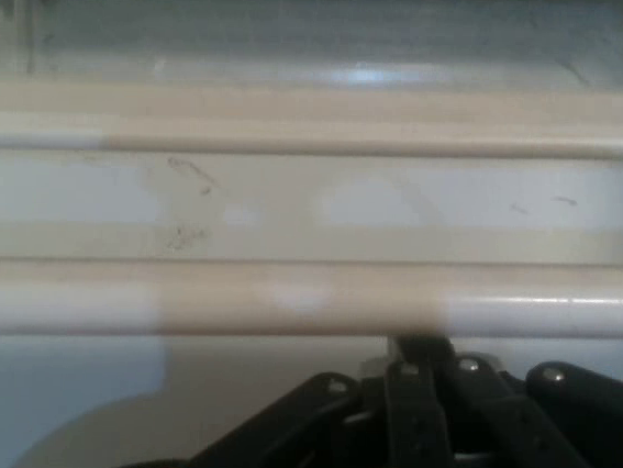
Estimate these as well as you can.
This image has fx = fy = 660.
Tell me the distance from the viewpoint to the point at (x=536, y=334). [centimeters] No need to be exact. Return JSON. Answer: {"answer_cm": 17}
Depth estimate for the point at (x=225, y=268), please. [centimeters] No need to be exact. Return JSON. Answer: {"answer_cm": 17}
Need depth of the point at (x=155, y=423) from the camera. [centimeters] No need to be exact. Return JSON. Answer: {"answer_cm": 27}
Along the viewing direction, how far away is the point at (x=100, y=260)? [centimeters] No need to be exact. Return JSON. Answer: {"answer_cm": 17}
